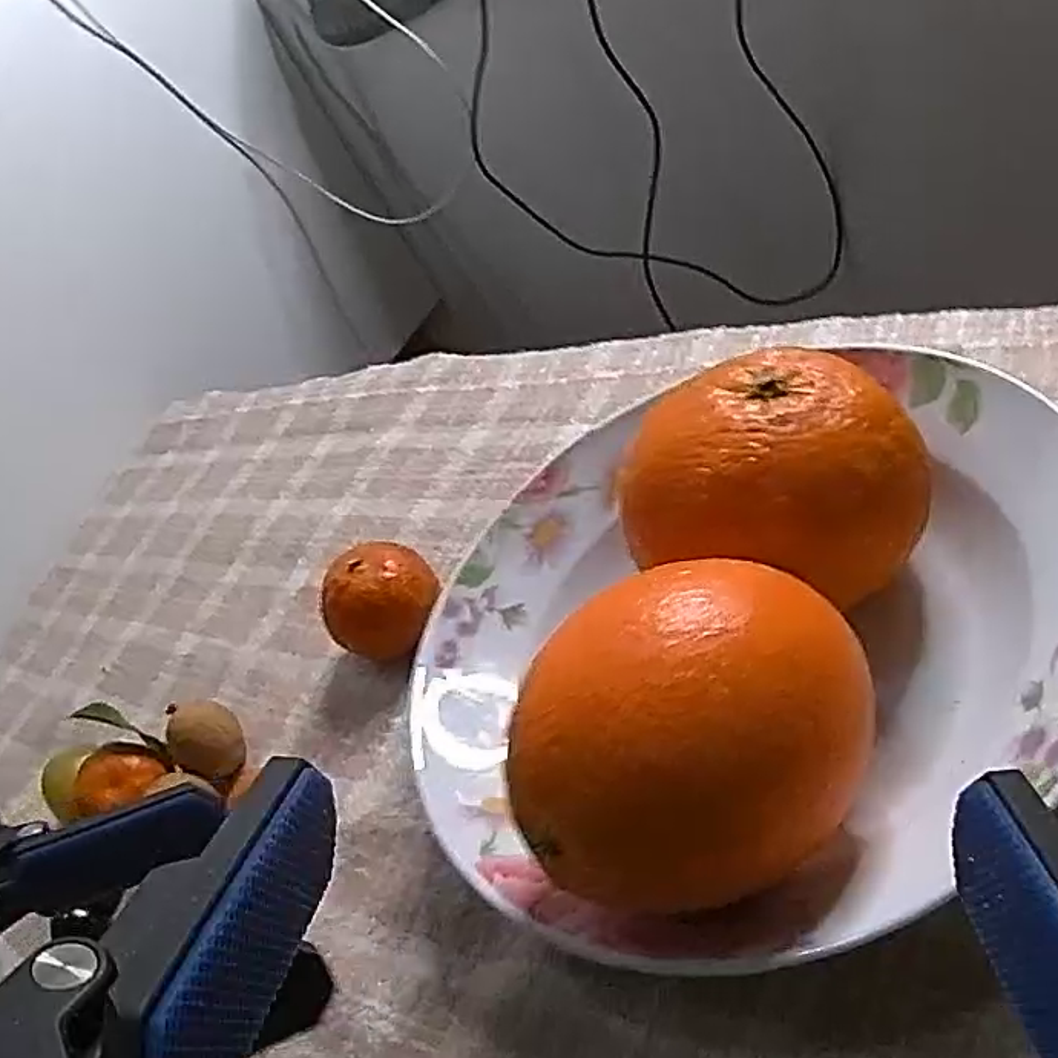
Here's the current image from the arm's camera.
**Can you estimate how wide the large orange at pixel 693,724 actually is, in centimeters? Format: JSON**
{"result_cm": 6.5}

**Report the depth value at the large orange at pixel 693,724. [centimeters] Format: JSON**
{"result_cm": 15.1}

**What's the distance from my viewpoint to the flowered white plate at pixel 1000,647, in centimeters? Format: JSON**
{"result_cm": 20.0}

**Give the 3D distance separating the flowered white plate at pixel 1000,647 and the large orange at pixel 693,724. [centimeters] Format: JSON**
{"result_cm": 8.8}

